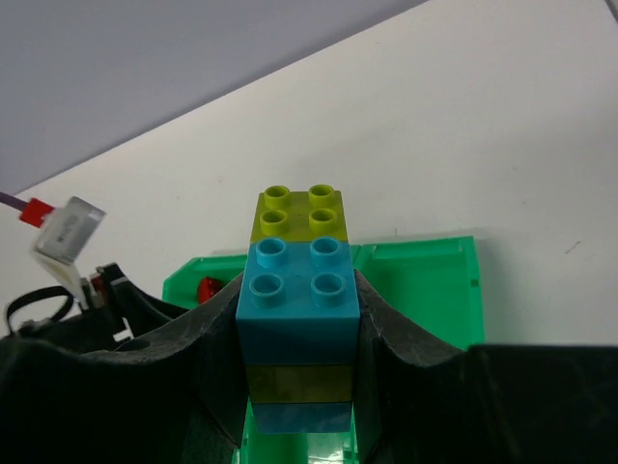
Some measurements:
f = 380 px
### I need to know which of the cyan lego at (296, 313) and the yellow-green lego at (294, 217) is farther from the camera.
the yellow-green lego

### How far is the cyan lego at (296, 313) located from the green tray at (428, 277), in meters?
about 0.354 meters

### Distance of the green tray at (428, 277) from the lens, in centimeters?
about 42.4 centimeters

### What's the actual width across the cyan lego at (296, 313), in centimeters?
about 3.2 centimeters

